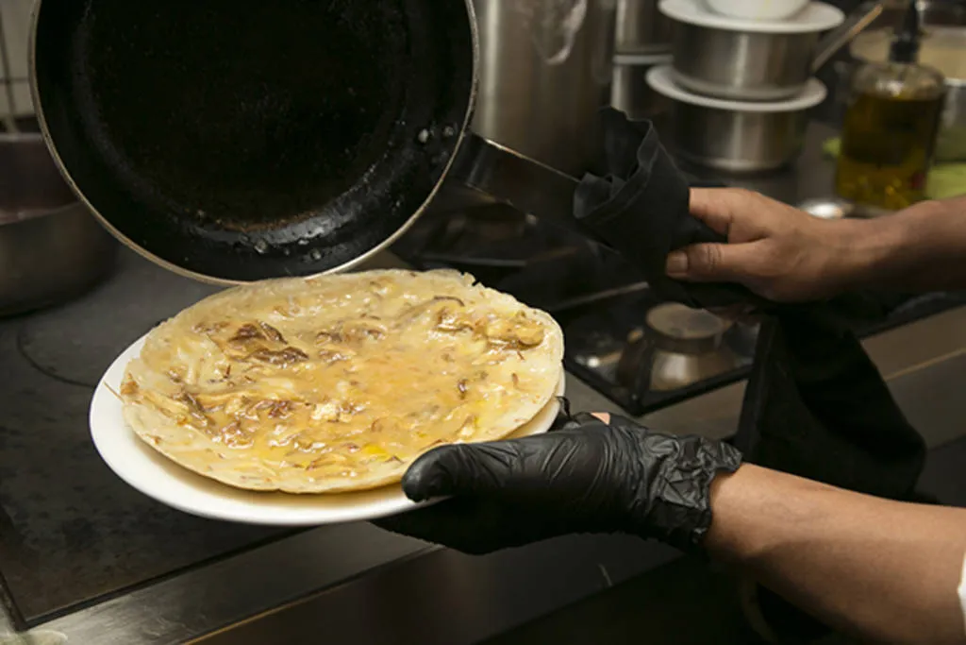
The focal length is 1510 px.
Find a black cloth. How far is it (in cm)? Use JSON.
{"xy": [794, 340], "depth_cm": 107.6}
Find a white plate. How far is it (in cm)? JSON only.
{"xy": [225, 496], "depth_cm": 82.0}
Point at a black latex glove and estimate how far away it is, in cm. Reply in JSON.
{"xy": [564, 486], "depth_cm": 85.8}
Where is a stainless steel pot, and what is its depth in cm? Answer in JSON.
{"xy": [736, 127], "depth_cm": 143.2}
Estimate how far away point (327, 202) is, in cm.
101.1
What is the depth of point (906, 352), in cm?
117.8
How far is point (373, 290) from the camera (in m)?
1.005
